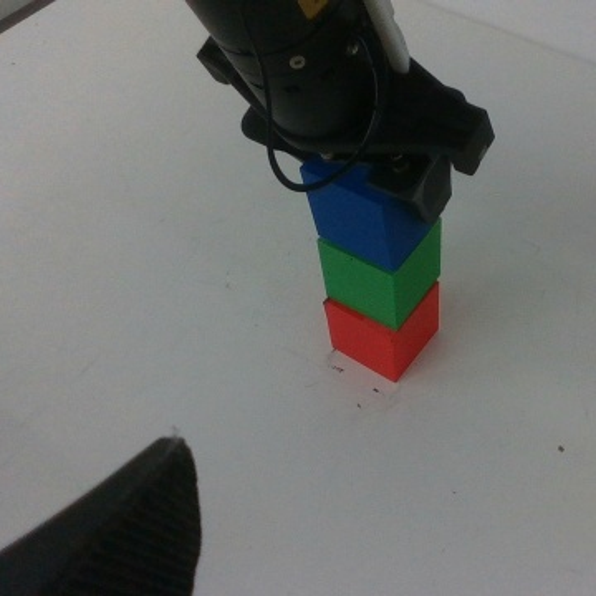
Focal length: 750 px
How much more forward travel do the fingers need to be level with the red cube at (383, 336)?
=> About 302 millimetres along the axis.
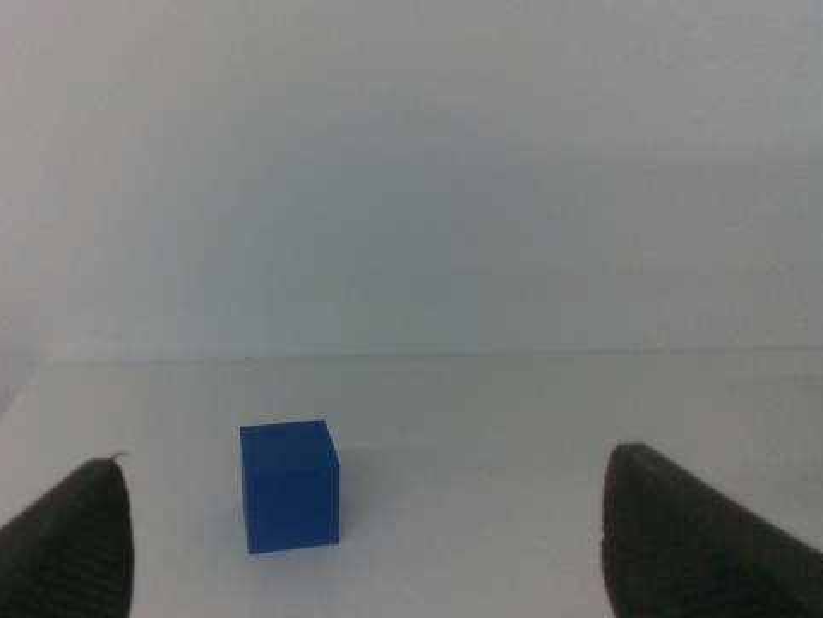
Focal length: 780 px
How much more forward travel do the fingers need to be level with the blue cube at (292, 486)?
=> About 248 millimetres along the axis.
